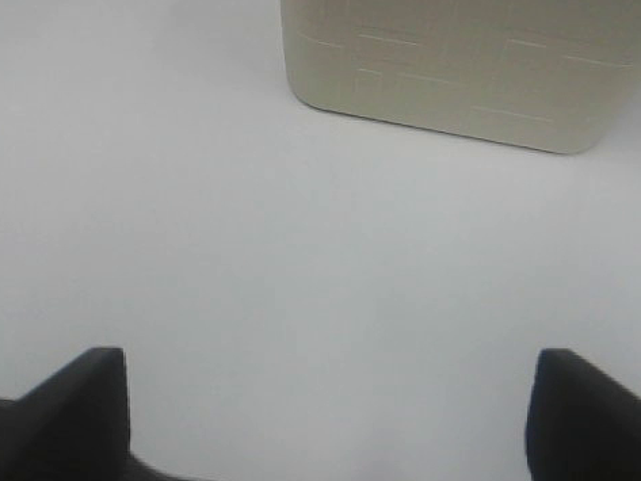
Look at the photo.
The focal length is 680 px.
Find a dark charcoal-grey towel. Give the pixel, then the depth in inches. no dark charcoal-grey towel in view
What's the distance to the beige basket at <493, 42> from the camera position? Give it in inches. 15.4 inches
